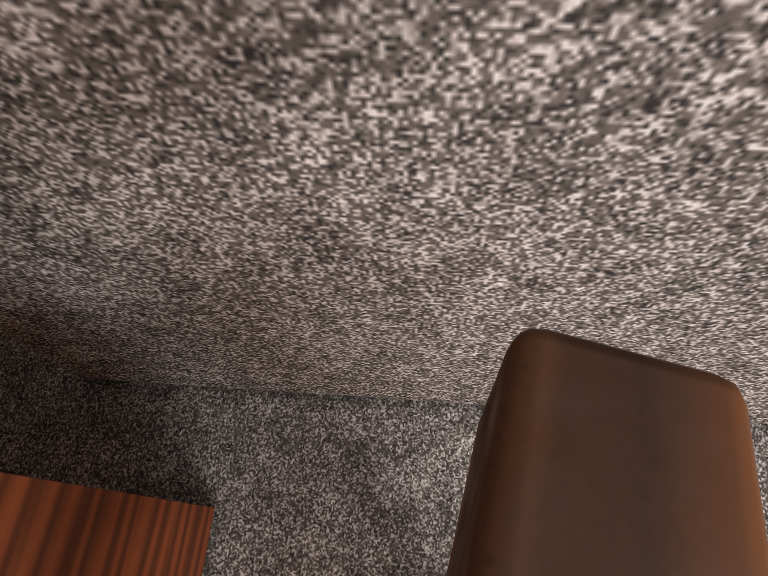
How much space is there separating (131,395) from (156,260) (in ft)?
3.252

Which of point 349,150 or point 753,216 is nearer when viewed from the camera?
point 349,150

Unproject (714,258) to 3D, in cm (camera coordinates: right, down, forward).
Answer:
(46.5, -4.1, 76.6)

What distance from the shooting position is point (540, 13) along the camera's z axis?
437 mm

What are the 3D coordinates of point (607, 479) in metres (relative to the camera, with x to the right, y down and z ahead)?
(0.055, 0.047, 0.135)

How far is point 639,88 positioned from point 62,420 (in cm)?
182.1

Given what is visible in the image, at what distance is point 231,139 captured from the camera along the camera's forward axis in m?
0.610

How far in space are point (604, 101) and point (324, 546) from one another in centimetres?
139.8

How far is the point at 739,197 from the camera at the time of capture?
2.085ft

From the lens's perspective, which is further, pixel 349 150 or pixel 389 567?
pixel 389 567

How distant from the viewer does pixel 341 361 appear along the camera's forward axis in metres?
1.363

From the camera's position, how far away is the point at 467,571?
127 mm

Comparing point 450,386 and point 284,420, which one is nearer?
point 450,386

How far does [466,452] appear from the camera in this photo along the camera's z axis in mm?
1611

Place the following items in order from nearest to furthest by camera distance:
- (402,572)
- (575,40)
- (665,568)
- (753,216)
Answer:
(665,568) < (575,40) < (753,216) < (402,572)

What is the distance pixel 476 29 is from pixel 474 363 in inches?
36.91

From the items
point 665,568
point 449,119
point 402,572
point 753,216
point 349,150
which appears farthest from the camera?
point 402,572

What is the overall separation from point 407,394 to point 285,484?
1.450ft

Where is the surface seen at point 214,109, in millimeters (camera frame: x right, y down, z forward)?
(-177, -186, 568)

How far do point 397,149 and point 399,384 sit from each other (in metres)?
1.012

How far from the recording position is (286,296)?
1.009m

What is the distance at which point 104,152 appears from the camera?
2.131 ft

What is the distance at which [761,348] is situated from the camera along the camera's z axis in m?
1.065
